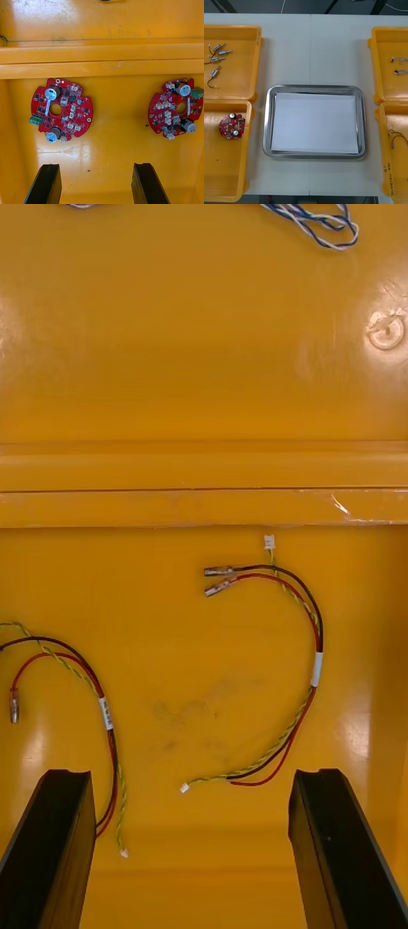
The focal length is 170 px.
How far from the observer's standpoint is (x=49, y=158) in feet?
0.917

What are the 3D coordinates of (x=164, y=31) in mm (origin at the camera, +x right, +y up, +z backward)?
(83, 94, -217)

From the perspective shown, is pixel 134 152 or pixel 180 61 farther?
pixel 134 152

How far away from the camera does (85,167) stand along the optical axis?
11.45 inches

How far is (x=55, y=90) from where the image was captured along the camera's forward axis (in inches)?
8.49

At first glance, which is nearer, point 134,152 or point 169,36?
point 169,36

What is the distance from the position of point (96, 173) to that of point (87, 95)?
0.145m

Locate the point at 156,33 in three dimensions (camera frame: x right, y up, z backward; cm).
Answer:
(7.2, 9.1, -21.7)

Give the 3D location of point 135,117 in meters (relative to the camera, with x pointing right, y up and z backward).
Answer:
(0.052, -0.023, -0.261)

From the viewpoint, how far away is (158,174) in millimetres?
307

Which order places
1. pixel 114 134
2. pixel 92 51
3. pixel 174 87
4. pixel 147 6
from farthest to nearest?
pixel 114 134 → pixel 174 87 → pixel 147 6 → pixel 92 51

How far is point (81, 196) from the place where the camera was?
0.315 m

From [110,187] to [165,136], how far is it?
0.139m

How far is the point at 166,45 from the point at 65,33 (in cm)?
12.6

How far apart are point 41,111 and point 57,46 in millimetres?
119

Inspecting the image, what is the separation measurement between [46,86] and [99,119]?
93 mm

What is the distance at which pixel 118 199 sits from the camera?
0.324 metres

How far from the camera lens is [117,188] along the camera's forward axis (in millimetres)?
313

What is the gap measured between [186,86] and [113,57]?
0.386ft

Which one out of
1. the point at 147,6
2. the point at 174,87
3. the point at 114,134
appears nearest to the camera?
the point at 147,6

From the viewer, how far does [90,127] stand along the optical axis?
0.860 feet

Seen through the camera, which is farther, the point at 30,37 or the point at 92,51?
the point at 30,37

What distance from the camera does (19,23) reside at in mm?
203
